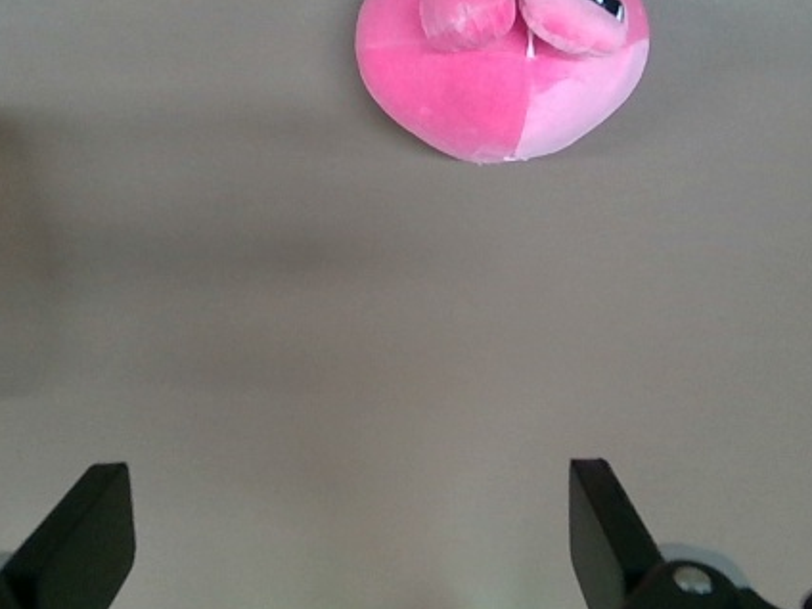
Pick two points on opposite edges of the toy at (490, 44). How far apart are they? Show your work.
Real size ≈ 18.0 cm
Opposite edges: (357, 44), (648, 44)
Size in the image = 648 − 357 = 291 px
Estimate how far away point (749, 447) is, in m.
0.629
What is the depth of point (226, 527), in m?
0.671
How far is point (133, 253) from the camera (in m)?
0.609
